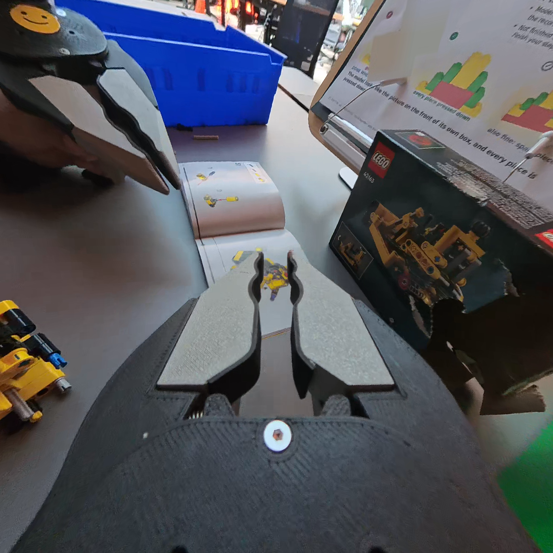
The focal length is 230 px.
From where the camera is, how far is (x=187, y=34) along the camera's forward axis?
17.39 inches

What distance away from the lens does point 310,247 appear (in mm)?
261

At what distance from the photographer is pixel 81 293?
7.02 inches

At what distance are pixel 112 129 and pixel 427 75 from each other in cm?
29.1

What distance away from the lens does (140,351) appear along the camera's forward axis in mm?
72

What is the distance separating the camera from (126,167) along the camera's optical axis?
163mm

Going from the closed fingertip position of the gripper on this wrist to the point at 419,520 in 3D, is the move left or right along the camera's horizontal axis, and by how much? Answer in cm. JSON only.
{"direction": "right", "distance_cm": 2.5}

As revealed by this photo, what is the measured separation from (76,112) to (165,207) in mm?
108

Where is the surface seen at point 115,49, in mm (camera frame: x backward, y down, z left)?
(-185, -180, 128)

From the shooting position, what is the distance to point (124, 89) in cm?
17.5

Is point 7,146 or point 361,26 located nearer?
point 7,146

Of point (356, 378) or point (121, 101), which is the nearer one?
point (356, 378)

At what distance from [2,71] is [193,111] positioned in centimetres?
26.6

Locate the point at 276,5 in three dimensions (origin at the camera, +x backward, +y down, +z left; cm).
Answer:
(-260.5, -304.5, -0.2)

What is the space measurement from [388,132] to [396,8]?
0.689 feet

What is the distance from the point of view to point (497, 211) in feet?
0.402

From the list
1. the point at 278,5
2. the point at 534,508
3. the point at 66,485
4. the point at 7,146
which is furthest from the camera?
the point at 278,5

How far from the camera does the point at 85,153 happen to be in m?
0.202

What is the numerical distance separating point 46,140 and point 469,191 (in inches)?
12.46

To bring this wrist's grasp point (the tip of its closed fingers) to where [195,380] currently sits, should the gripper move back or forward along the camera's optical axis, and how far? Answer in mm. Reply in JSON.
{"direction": "back", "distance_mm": 88}

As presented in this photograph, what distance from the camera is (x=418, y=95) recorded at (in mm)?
236

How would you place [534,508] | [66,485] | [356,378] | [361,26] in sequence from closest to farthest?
[66,485] < [356,378] < [534,508] < [361,26]

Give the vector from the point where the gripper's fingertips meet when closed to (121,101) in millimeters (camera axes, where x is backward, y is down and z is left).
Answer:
(-17, -114, 113)

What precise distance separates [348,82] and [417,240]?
24.9 cm

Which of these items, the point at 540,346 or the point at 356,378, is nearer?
the point at 356,378

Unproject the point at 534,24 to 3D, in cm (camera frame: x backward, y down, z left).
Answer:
(-18.3, -19.9, -20.3)

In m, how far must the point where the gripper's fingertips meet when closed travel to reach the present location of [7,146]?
0.259
